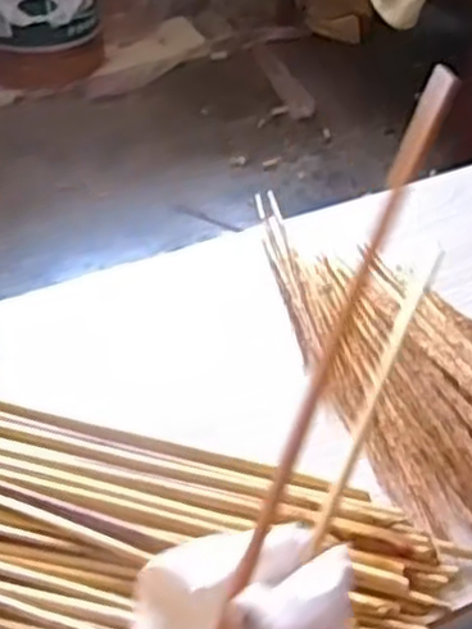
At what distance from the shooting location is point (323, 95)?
155.9cm

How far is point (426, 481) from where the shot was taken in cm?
69.2

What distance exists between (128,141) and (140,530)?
0.877 m

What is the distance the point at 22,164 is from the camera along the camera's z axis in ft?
4.659

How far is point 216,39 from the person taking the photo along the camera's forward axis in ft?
5.502

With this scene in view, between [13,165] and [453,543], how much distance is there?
3.239 feet

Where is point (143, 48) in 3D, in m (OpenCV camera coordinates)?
(-0.161, -0.472, 1.671)

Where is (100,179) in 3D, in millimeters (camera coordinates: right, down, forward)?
(-197, -198, 1394)

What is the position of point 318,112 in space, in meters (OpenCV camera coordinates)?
(0.140, -0.336, 1.539)

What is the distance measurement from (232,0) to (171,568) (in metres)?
1.512

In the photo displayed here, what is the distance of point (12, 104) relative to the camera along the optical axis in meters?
1.565

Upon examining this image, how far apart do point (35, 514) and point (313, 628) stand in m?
0.333

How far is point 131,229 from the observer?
1.336 metres

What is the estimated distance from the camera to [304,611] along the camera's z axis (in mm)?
391

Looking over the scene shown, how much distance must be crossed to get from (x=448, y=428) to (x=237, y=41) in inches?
44.20

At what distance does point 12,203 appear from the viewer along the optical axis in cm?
137.2

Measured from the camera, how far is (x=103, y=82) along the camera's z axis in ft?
5.103
